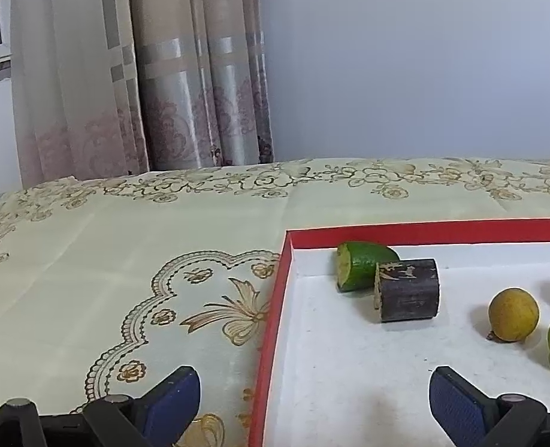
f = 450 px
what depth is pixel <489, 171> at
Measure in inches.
19.0 in.

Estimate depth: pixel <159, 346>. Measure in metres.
0.256 m.

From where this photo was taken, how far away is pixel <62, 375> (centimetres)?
23.6 cm.

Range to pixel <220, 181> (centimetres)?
51.4 cm.

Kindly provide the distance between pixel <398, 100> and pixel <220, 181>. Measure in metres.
0.727 m.

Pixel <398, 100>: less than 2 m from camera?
Yes.

